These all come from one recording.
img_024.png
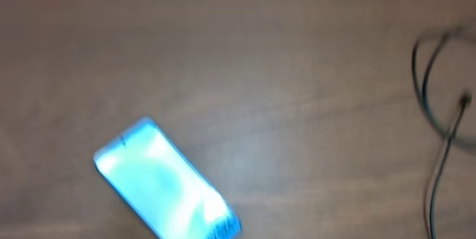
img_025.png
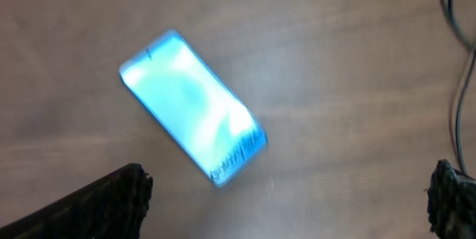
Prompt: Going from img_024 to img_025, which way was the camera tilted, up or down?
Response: down

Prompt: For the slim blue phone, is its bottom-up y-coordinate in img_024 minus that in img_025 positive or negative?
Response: negative

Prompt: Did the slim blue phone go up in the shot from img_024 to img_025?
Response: yes

